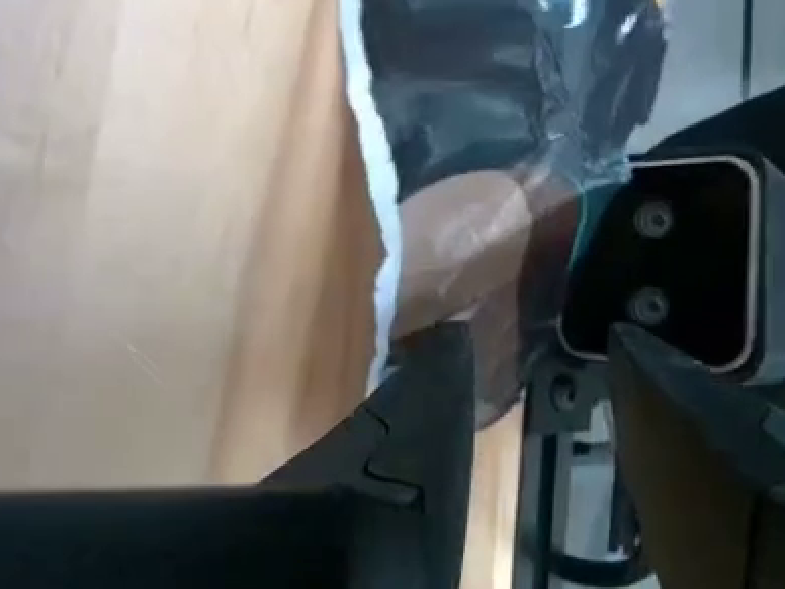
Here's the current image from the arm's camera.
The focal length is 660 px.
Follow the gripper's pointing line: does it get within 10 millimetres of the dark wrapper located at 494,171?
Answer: no
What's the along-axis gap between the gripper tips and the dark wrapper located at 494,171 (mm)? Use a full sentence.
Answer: Moving straight along its axis, the tool tip reaches the level of the dark wrapper located at 494,171 after 25 millimetres.
